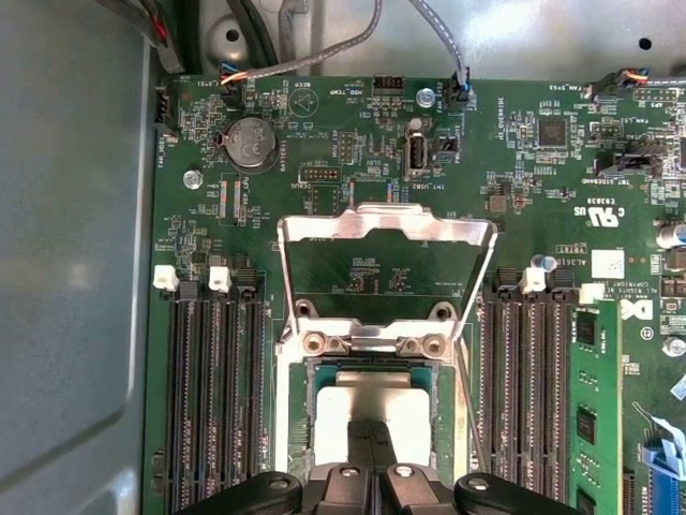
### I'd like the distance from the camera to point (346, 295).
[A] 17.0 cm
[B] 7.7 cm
[A] 17.0 cm

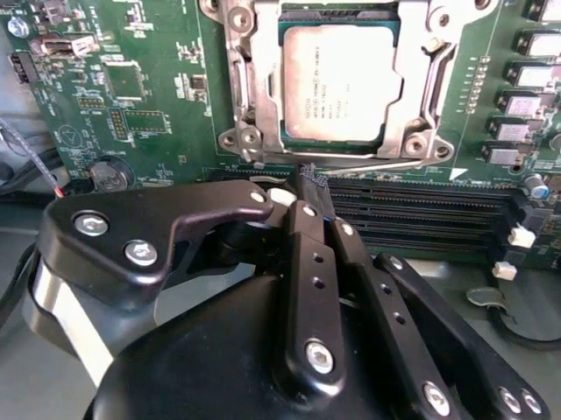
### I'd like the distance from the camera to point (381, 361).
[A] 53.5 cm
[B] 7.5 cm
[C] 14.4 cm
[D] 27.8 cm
[B] 7.5 cm

